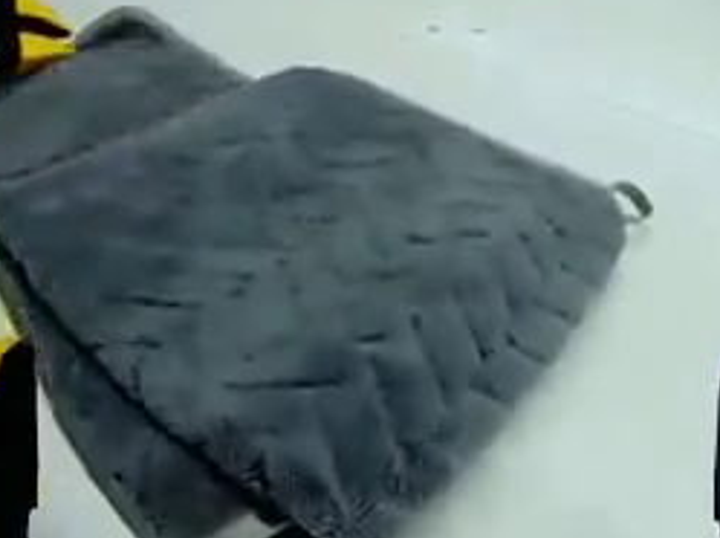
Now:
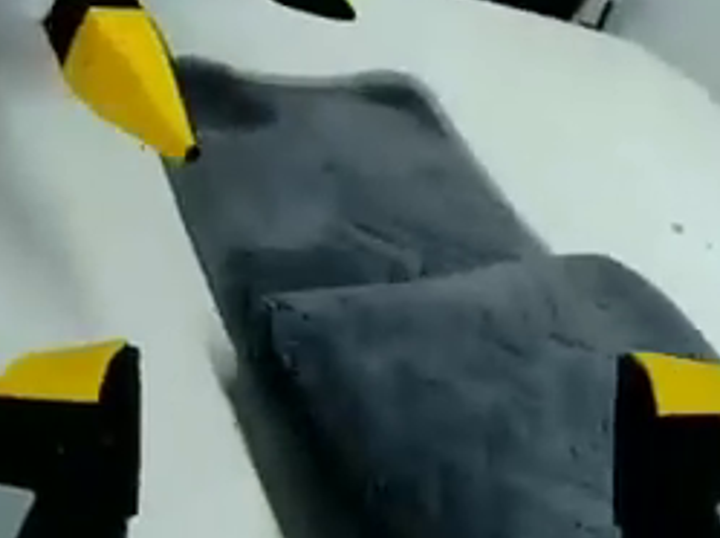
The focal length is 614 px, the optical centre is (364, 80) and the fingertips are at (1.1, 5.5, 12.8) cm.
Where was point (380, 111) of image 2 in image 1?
[107, 48]
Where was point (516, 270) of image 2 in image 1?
[208, 106]
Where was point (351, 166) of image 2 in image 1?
[80, 96]
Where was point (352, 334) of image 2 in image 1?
[36, 194]
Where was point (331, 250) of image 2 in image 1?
[63, 159]
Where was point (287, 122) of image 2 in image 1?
[28, 88]
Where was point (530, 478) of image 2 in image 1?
[178, 247]
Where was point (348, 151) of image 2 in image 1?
[77, 86]
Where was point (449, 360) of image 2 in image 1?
[113, 185]
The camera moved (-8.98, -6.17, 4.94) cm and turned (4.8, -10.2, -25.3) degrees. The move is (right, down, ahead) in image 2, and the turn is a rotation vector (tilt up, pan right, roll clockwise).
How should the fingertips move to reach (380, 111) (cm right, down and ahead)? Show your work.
Same point in image 1: (107, 48)
Lens distortion: too large to triangulate
Depth by eye ~ 36.8 cm
Right of the camera = (x - centre x) * depth / focal length = (380 - 364) * 36.8 / 614 = 1.0 cm
Down from the camera = (y - centre y) * depth / focal length = (111 - 80) * 36.8 / 614 = 1.9 cm
Offset = (right, down, depth) - fingertips = (1.0, 1.9, 36.8) - (1.1, 5.5, 12.8) = (-0.1, -3.6, 24.0) cm
Would closing now pinch that exact spot? no
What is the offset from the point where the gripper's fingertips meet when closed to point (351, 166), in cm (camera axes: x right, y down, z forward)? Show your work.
Same point in image 1: (80, 96)
Lens distortion: too large to triangulate
Depth by eye ~ 30.6 cm
Right of the camera = (x - centre x) * depth / focal length = (351 - 364) * 30.6 / 614 = -0.6 cm
Down from the camera = (y - centre y) * depth / focal length = (166 - 80) * 30.6 / 614 = 4.3 cm
Offset = (right, down, depth) - fingertips = (-0.6, 4.3, 30.6) - (1.1, 5.5, 12.8) = (-1.7, -1.2, 17.8) cm
Would closing now pinch that exact spot? no
